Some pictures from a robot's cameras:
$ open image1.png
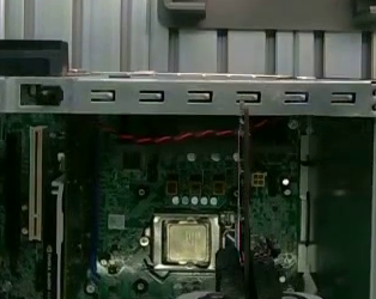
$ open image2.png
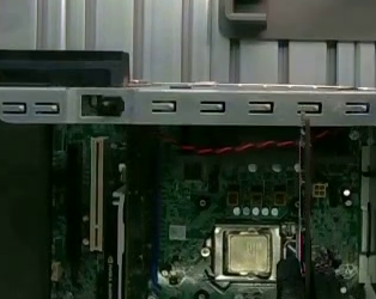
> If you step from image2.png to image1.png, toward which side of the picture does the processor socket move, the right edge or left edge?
Left edge.
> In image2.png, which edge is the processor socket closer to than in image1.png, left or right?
Right.
